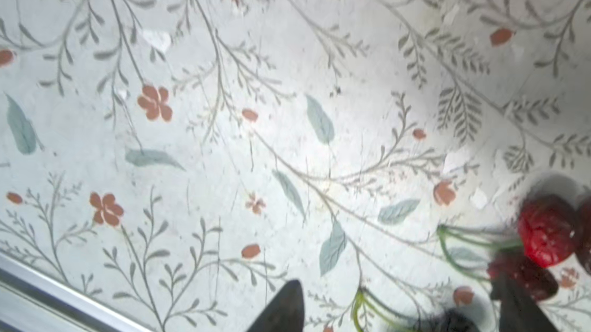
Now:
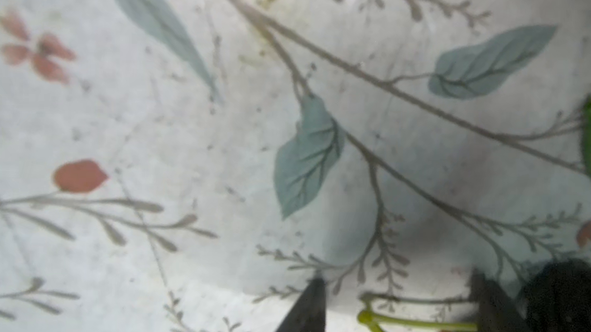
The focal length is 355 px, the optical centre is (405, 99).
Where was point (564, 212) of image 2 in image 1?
[443, 282]
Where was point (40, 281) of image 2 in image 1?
[215, 304]
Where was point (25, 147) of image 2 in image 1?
[238, 238]
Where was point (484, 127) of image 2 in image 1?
[400, 237]
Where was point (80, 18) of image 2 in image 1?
[271, 195]
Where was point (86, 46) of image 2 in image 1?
[270, 203]
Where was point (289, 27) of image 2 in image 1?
[332, 198]
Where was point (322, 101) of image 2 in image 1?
[340, 224]
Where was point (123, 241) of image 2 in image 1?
[256, 284]
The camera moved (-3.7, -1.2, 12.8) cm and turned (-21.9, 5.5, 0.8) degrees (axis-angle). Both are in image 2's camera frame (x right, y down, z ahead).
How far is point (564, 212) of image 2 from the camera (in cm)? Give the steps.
Match in image 1: (443, 282)
Lens distortion: small, but non-square pixels can throw off triangulation
Depth ≈ 8.7 cm
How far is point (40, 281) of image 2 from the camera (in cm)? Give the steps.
Match in image 1: (215, 304)
Lens distortion: small, but non-square pixels can throw off triangulation
Depth ≈ 8.4 cm
